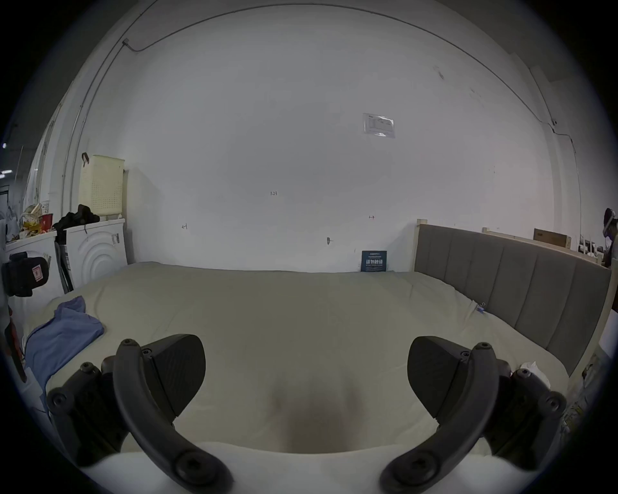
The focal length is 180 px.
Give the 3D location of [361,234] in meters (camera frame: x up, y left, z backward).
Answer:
(0.081, -0.329, -1.115)

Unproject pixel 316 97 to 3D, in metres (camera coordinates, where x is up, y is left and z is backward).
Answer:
(0.984, -0.049, -0.934)

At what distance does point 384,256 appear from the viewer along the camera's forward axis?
114.1 centimetres

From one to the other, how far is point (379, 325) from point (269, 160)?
1.030 m

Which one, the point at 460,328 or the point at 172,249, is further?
the point at 172,249

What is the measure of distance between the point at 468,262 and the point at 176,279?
141.6 cm

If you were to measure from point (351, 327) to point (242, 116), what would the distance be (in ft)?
4.286

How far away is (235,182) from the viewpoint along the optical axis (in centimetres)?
102.8

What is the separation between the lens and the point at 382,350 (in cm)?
40.3

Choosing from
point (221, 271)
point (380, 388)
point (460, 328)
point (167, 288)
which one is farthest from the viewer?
point (221, 271)

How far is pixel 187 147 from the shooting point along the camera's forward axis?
0.963 m

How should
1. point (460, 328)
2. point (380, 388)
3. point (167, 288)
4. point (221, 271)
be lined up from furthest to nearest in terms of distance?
point (221, 271), point (167, 288), point (460, 328), point (380, 388)

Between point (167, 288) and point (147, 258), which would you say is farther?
point (147, 258)

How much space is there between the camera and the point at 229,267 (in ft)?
3.664

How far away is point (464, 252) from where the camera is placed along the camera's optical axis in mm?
622

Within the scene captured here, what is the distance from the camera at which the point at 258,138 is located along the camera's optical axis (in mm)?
983

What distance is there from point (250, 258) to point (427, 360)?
1129 mm

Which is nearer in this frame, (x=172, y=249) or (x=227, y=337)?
(x=227, y=337)

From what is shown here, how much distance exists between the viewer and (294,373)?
0.337 meters

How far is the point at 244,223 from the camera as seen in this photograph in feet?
3.524

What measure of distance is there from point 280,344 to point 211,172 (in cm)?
108.6

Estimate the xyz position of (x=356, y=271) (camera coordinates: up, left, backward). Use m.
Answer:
(-0.157, -0.310, -1.155)

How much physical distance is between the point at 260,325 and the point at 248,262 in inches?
25.99
